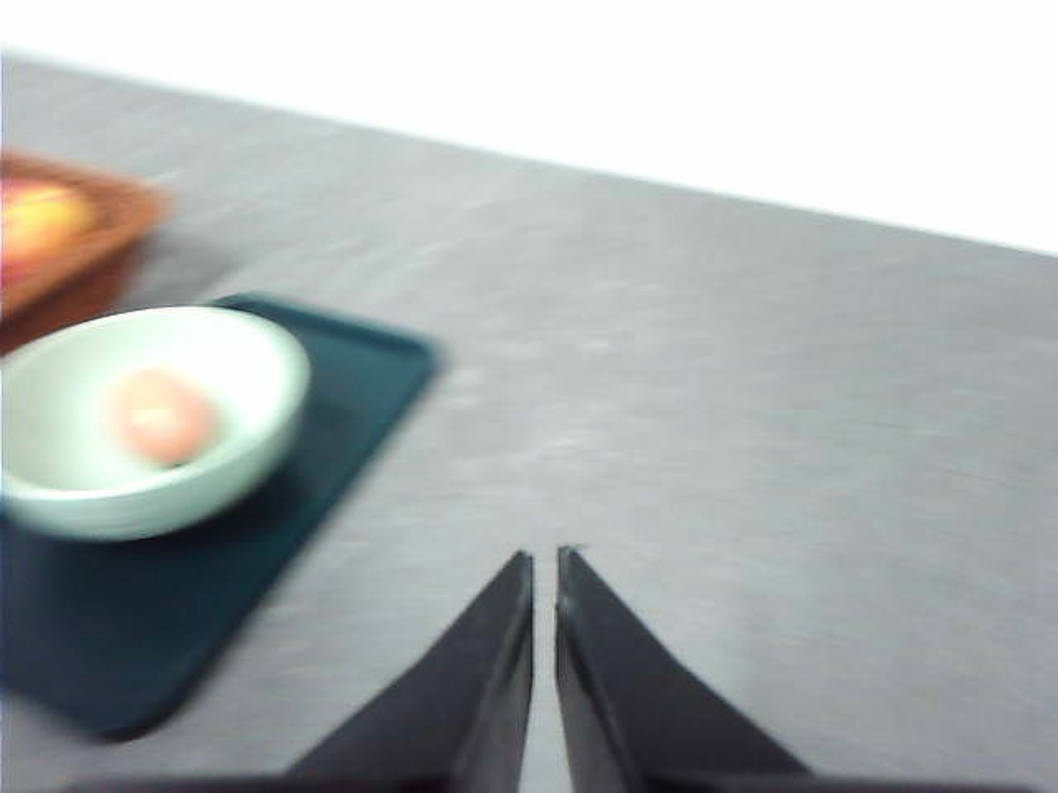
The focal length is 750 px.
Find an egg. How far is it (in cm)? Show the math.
Pixel: (162, 420)
Edge pixels: (113, 392), (211, 440)
Apparent span = sqrt((211 - 113)^2 + (440 - 392)^2) = 109 px
Physical span ≈ 5.1 cm
Distance = focal length * physical span / apparent span = 750 * 5.1 / 109 = 35.1 cm
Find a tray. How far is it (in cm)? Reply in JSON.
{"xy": [116, 626], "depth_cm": 30.5}
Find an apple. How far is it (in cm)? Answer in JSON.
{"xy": [45, 213], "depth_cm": 42.9}
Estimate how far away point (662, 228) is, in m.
0.631
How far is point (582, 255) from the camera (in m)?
0.588
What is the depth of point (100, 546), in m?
0.336
